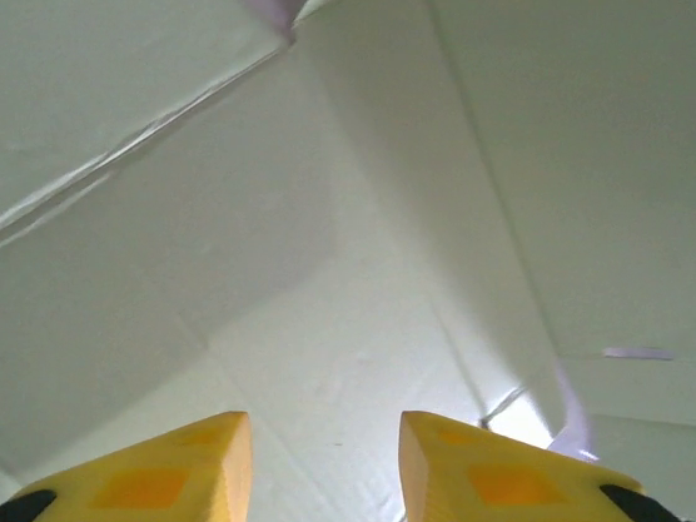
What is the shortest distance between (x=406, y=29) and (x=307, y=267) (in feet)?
0.23

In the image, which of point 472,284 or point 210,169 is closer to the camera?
point 210,169

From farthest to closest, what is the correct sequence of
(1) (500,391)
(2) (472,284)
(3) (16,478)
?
1. (1) (500,391)
2. (2) (472,284)
3. (3) (16,478)

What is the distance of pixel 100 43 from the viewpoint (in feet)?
0.29

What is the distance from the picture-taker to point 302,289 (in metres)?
0.13

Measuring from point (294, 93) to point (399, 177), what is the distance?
0.135 ft

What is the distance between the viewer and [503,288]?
18.5 cm

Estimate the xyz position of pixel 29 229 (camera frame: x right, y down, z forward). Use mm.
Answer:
(-59, -6, 87)

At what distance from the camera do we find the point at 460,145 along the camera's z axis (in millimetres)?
156

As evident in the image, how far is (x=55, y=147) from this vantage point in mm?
87

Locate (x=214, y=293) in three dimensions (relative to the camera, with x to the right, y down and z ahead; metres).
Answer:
(-0.031, 0.008, 0.113)

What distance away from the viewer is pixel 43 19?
8.2 cm

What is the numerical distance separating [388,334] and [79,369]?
87 millimetres

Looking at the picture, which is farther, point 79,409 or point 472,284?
point 472,284

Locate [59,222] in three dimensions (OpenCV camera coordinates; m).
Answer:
(-0.055, -0.007, 0.090)

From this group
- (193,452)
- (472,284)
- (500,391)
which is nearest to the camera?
(193,452)

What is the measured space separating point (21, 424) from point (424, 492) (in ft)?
0.25

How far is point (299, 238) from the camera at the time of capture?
12.5 centimetres

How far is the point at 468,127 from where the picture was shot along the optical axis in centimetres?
15.7

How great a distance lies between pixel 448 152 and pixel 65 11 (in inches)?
4.25

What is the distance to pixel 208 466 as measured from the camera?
6.9cm

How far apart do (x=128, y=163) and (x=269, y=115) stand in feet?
0.11

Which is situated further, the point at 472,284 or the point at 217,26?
the point at 472,284
